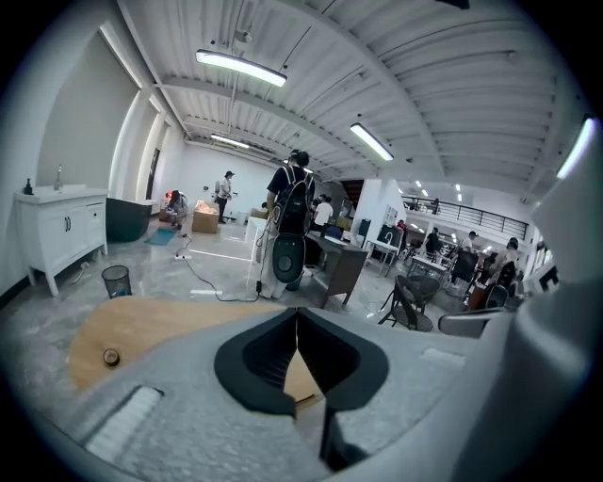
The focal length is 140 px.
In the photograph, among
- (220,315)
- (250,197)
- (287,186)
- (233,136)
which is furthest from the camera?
(250,197)

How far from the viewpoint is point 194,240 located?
239.5 centimetres

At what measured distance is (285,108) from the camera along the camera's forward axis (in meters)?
2.219

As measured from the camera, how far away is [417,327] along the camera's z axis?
2.662 ft

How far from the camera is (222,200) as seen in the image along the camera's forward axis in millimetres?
4068

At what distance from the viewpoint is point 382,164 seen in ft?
11.048

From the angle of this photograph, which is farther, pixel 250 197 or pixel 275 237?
pixel 250 197

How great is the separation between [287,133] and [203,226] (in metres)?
3.191

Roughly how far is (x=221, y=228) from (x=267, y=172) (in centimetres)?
271.1

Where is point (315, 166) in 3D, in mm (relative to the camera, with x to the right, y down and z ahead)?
(600, -2589, 4740)

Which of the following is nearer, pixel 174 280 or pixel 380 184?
pixel 174 280

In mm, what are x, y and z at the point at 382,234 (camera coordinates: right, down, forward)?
(2308, -97, 3547)

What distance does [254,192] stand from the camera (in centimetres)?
514.1

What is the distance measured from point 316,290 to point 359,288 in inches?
36.09

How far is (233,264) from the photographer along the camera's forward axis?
2.022m

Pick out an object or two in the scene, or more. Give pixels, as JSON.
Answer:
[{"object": "tabletop", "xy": [160, 322]}]

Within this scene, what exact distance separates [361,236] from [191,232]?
14.209 ft

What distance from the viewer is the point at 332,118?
222.2 centimetres
